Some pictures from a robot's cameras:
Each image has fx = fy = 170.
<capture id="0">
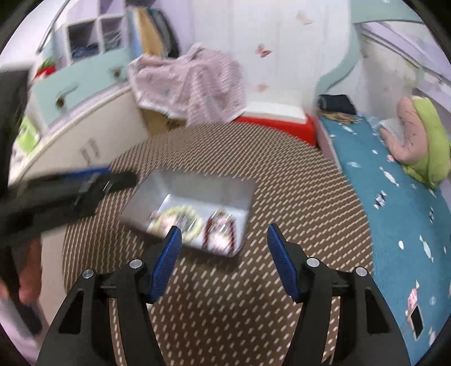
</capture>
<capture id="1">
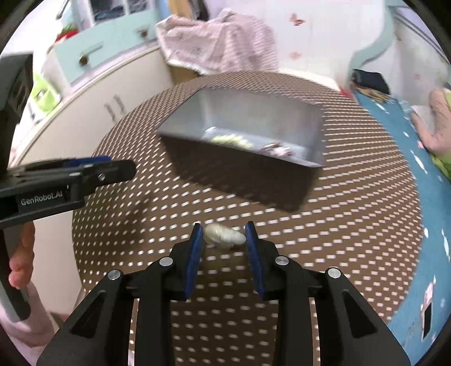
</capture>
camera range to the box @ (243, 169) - 5 in
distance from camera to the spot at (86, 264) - 6 in
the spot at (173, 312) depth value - 5 in
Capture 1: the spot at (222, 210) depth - 7 in
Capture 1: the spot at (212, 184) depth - 7 in
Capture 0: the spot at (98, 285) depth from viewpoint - 2 in
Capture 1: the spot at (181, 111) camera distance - 7 in
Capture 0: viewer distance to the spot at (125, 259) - 8 in
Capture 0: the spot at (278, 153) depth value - 14 in
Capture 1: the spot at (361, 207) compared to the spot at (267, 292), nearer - the spot at (267, 292)
